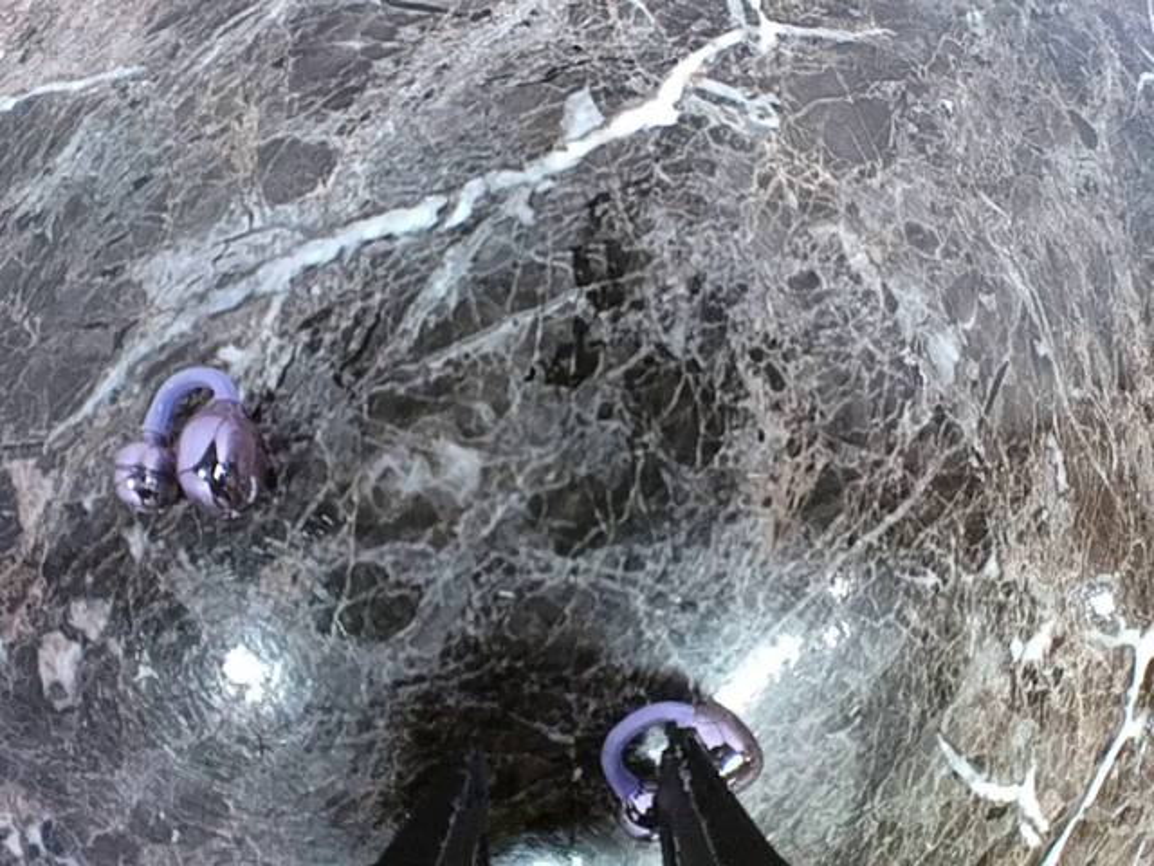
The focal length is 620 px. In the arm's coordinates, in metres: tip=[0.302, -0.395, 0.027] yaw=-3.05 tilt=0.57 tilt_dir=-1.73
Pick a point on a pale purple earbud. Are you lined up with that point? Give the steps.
Pale purple earbud: pixel (219, 464)
Going straight down, the gripper lands at: (567, 741)
Gap right in the image ≈ -0.057 m
Gap up in the image ≈ 0.049 m
Image right, in the arm's axes = (cos(yaw), sin(yaw)) = (cos(-3.05), sin(-3.05)) = (-0.996, -0.091)
Image up, in the arm's axes = (-sin(yaw), cos(yaw)) = (0.091, -0.996)
Move = gap right × image right + gap up × image up = -0.057 × (-0.996, -0.091) + 0.049 × (0.091, -0.996) = (0.061, -0.044) m
New position = tip + move = (0.302, -0.395) + (0.061, -0.044) = (0.363, -0.439) m
Length of the move = √(0.061² + (-0.044)²) = 0.075 m
Lined up (within 0.02 m)? 0.075 ≥ 0.02, so no
